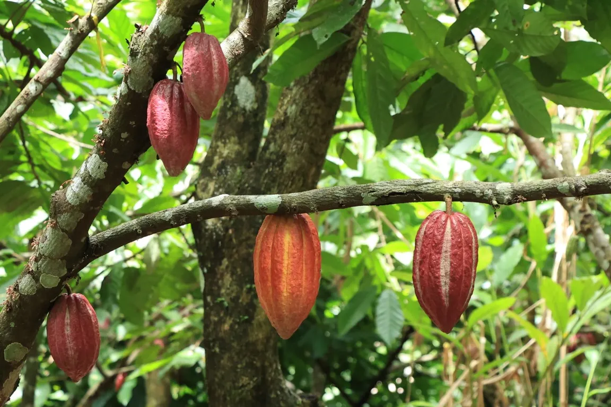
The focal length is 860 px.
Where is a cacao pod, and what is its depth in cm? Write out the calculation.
Location: (445, 266)
Opposite edges: (443, 331), (450, 204)
Span in the image = √((450 − 443)² + (331 − 204)²) = 127 px
Real span ≈ 16.9 cm
Depth = focal length × real span / span in the image = 860 × 16.9 / 127 = 114.4 cm
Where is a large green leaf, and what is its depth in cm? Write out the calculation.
Location: (302, 59)
Opposite edges: (265, 80), (344, 34)
Span in the image = √((344 − 265)² + (80 − 34)²) = 91 px
Real span ≈ 16.3 cm
Depth = focal length × real span / span in the image = 860 × 16.3 / 91 = 154.0 cm
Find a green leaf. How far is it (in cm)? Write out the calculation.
Location: (378, 89)
Opposite edges: (374, 31), (384, 146)
Span in the image = √((384 − 374)² + (146 − 31)²) = 115 px
Real span ≈ 21.4 cm
Depth = focal length × real span / span in the image = 860 × 21.4 / 115 = 160.0 cm
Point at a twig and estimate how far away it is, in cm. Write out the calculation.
Location: (28, 155)
Opposite edges: (19, 122), (40, 187)
Span in the image = √((40 − 19)² + (187 − 122)²) = 68 px
Real span ≈ 13.7 cm
Depth = focal length × real span / span in the image = 860 × 13.7 / 68 = 173.3 cm
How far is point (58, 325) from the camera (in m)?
1.272
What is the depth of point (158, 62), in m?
1.213
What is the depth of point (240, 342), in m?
1.799
